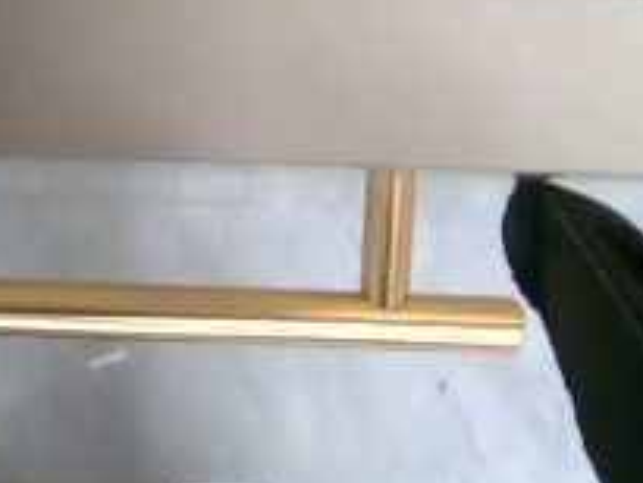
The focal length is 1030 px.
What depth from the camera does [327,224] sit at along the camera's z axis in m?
0.672

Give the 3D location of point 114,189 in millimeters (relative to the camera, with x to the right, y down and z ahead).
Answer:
(-129, -33, 635)

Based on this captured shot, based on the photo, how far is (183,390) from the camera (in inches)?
26.32

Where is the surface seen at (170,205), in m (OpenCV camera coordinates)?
(-0.096, -0.023, 0.647)

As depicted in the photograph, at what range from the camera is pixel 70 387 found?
0.649 metres

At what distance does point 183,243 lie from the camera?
2.141 ft

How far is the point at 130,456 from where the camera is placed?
67.6 cm

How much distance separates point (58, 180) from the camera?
625mm

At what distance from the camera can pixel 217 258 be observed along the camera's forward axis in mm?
659

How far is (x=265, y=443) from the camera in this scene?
0.695 m
